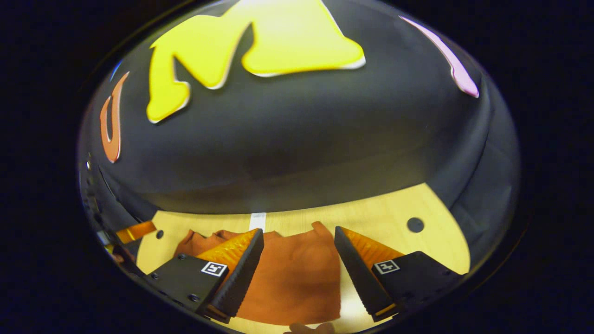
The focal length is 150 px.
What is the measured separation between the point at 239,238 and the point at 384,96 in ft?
0.89

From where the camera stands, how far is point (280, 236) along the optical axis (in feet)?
1.06

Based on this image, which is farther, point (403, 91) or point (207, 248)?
point (207, 248)

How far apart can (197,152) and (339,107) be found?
9.39 inches

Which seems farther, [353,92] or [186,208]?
[186,208]

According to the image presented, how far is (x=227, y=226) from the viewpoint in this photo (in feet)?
1.25

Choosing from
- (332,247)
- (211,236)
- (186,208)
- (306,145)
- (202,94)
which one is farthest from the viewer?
(186,208)

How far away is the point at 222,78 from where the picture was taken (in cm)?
13.2

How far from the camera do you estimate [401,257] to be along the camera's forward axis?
0.202 feet

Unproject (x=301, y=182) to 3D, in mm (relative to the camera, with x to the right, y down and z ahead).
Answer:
(7, 26, 296)

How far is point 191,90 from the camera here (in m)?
0.13

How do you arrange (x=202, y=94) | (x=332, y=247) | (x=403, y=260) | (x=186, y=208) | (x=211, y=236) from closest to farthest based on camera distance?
1. (x=403, y=260)
2. (x=202, y=94)
3. (x=332, y=247)
4. (x=211, y=236)
5. (x=186, y=208)

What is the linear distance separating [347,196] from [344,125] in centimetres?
23.4

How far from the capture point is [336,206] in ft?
1.31

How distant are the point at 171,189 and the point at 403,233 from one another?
60.7 cm

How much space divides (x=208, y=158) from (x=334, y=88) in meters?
0.23

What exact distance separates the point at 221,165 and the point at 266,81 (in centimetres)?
17.6

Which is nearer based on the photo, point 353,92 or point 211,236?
point 353,92

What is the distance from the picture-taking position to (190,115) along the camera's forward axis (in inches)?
6.35

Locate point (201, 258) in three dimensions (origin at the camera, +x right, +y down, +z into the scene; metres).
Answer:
(-0.064, 0.066, 0.066)

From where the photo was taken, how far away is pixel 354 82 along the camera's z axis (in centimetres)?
15.4

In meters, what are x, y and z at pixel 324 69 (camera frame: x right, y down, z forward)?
(0.031, -0.137, 0.138)

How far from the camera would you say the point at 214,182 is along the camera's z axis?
275 mm
